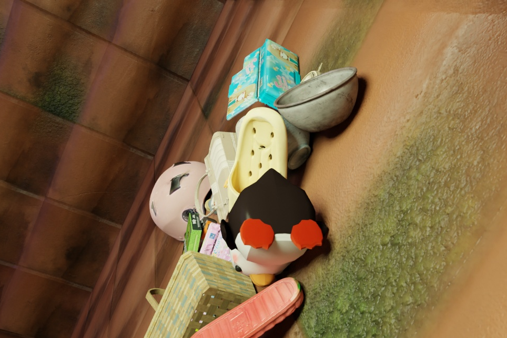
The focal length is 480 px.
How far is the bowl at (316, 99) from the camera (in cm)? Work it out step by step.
Endpoints: (274, 105), (356, 70)
Physical span ≈ 14.9 cm
Apparent span = √((356 - 274)² + (105 - 70)²) = 89 px
Distance from the camera = focal length · physical span / apparent span = 480 · 14.9 / 89 = 80.4 cm
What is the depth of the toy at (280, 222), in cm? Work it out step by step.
Endpoints: (231, 261), (310, 201)
Physical span ≈ 15.7 cm
Apparent span = √((310 - 231)² + (261 - 201)²) = 99 px
Distance from the camera = focal length · physical span / apparent span = 480 · 15.7 / 99 = 76.1 cm
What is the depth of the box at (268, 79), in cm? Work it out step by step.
Endpoints: (290, 51), (226, 119)
Physical span ≈ 21.0 cm
Apparent span = √((290 - 226)² + (119 - 51)²) = 93 px
Distance from the camera = focal length · physical span / apparent span = 480 · 21.0 / 93 = 108.4 cm
